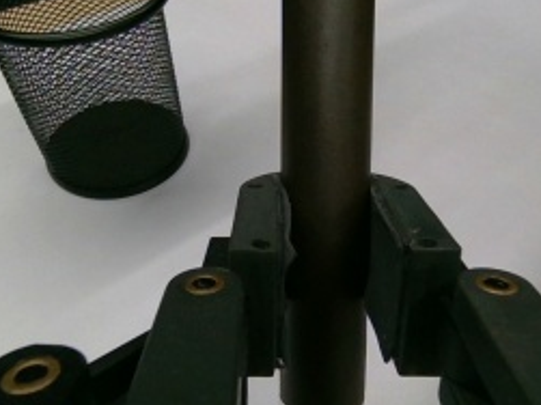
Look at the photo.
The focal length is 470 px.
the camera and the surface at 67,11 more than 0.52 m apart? no
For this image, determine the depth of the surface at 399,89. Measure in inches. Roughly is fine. 13
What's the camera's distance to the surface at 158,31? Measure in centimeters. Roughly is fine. 22
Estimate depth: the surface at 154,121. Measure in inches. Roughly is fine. 10
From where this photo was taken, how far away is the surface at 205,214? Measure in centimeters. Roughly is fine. 26
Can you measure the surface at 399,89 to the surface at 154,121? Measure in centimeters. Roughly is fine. 18
